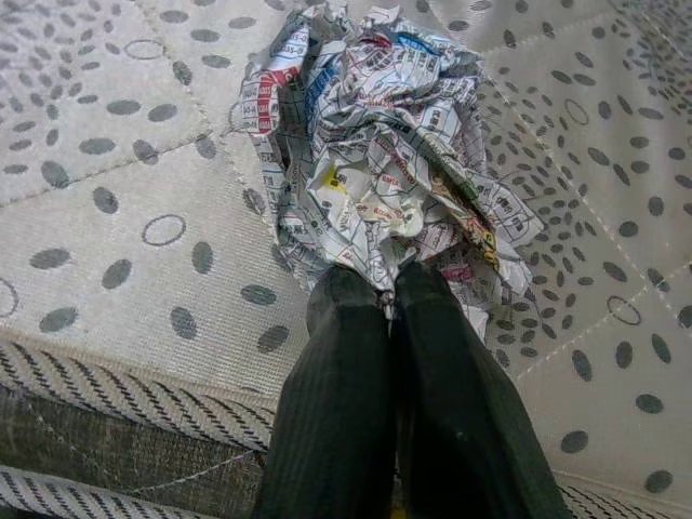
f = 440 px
Which is closer to where the photo was taken from, the crumpled printed paper wad at 380,161 or the spot at 660,305?
Options: the crumpled printed paper wad at 380,161 | the spot at 660,305
the crumpled printed paper wad at 380,161
Calculate the distance from the crumpled printed paper wad at 380,161 to the spot at 141,31.
Options: 41 millimeters | 86 millimeters
86 millimeters
the spot at 93,280 or the spot at 506,140 nearer to camera
Options: the spot at 93,280 | the spot at 506,140
the spot at 93,280
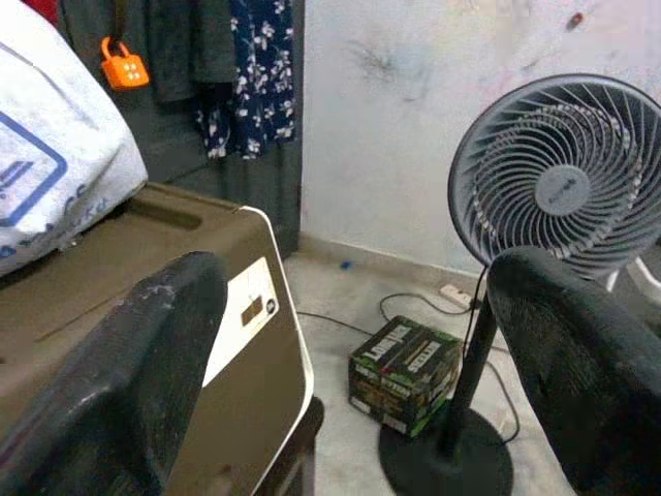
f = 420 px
Which is closer to where the photo was taken from, the green box at 405,375 or the spot at 70,78?
Options: the green box at 405,375 | the spot at 70,78
the spot at 70,78
Calculate the distance from the green box at 405,375 to the spot at 228,82.
Options: 1057 millimeters | 698 millimeters
698 millimeters
the spot at 490,277 or the spot at 228,82 nearer to camera
Options: the spot at 490,277 | the spot at 228,82
the spot at 490,277
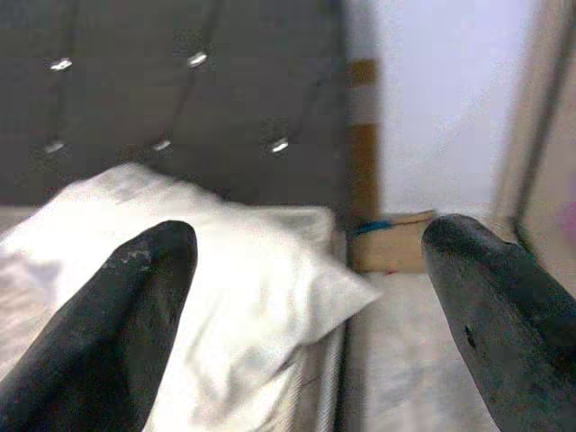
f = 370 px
Which is closer to where the photo was taken from, the dark tufted headboard at 180,99 or the spot at 508,329?
Options: the spot at 508,329 | the dark tufted headboard at 180,99
the spot at 508,329
Calculate the distance from the spot at 313,346 to the dark tufted headboard at 180,99.
Options: 3485 millimeters | 1881 millimeters | 1015 millimeters | 548 millimeters
548 millimeters
the spot at 166,310 or the spot at 313,346 nearer to camera
Options: the spot at 166,310 | the spot at 313,346
the spot at 166,310
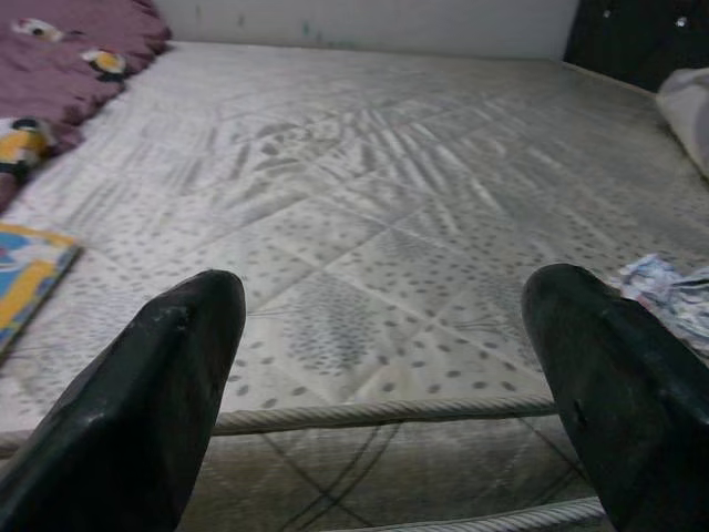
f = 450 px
Which is closer to where the photo was taken from, the spot at 532,248 or the purple blanket at 67,54?
Options: the purple blanket at 67,54 | the spot at 532,248
the spot at 532,248
Calculate the distance from the spot at 126,370 to the purple blanket at 67,54.
Options: 1015 millimeters | 513 millimeters | 259 millimeters
1015 millimeters
the spot at 39,196 or the spot at 482,507 nearer to camera
Options: the spot at 482,507 | the spot at 39,196
the spot at 482,507
